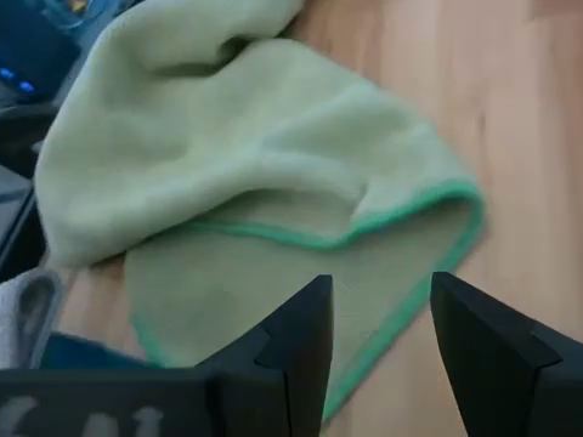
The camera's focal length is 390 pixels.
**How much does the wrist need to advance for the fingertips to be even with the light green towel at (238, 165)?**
roughly 7.2 cm

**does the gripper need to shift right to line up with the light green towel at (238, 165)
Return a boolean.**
false

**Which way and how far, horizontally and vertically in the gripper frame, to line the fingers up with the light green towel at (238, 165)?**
5.6 cm to the left / 2.0 cm up

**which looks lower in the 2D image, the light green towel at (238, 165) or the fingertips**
the fingertips

